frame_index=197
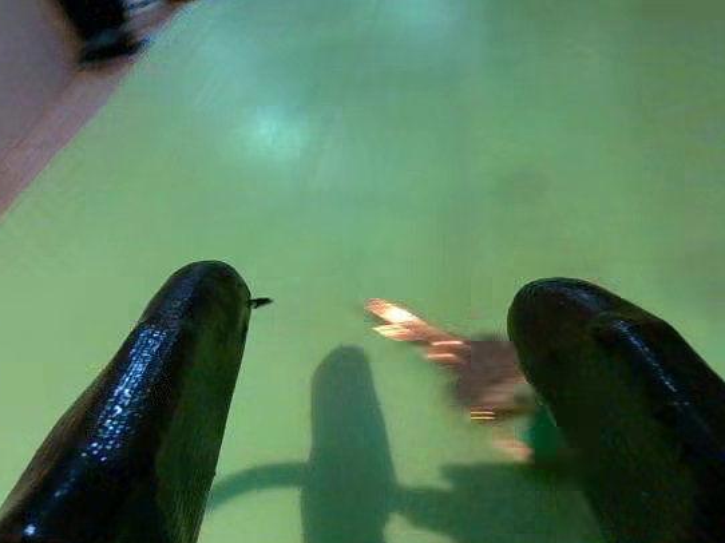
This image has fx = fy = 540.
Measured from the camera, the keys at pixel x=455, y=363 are 0.145 m away.
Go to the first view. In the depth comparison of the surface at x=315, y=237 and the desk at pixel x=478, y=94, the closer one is the surface at x=315, y=237.
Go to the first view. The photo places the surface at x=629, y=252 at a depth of 0.157 m.
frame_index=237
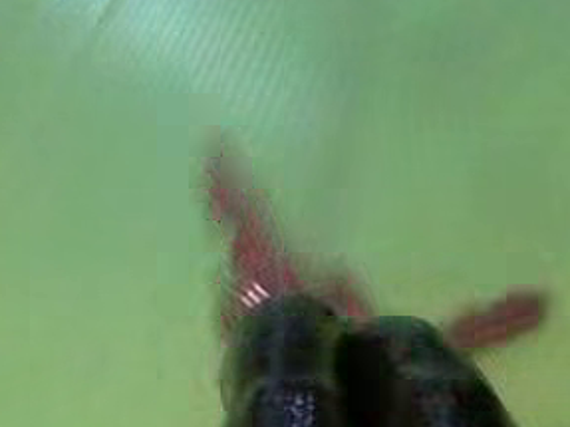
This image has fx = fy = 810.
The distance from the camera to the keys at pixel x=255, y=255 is 0.142 m.
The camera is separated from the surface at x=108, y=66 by 0.202 m.
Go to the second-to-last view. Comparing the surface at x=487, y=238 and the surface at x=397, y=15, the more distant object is the surface at x=397, y=15.
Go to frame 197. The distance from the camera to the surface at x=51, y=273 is 0.221 m.
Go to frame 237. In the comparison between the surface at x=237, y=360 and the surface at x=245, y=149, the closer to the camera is the surface at x=237, y=360.
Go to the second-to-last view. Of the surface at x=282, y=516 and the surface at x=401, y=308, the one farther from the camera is the surface at x=401, y=308.
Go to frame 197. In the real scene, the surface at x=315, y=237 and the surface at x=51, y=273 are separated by 0.116 m, point to point.
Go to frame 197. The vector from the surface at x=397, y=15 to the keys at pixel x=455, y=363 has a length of 0.228 m.
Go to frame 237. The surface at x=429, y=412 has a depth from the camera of 0.070 m.
